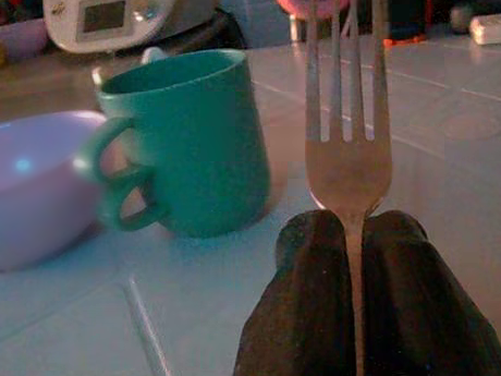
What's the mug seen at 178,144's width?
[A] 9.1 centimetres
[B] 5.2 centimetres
A
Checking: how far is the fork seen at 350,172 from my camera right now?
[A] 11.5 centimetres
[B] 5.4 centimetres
A
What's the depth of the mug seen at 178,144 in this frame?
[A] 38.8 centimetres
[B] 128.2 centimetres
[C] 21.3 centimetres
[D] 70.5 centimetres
C
